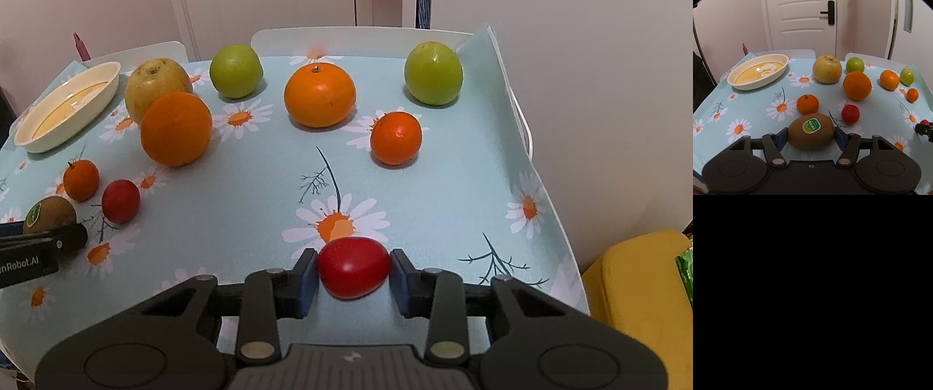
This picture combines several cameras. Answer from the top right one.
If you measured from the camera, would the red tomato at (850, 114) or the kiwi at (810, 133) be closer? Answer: The kiwi.
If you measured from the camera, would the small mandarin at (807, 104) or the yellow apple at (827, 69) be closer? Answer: The small mandarin.
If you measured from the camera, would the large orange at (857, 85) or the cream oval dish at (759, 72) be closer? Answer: The large orange.
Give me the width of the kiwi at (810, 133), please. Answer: 56 millimetres.
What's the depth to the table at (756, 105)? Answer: 220 millimetres.
